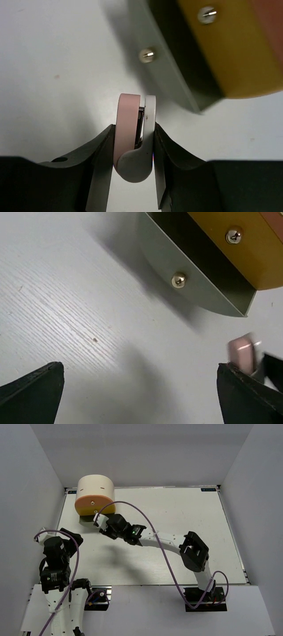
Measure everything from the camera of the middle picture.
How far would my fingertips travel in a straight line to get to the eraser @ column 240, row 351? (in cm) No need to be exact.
The distance from the fingertips to the eraser @ column 240, row 351 is 17 centimeters.
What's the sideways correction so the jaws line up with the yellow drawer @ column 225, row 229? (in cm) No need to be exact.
The TCP must translate sideways to align with the yellow drawer @ column 225, row 229, by 10 centimeters to the right.
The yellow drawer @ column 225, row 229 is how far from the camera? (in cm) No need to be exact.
Seen from the camera, the yellow drawer @ column 225, row 229 lies at a depth of 36 centimeters.
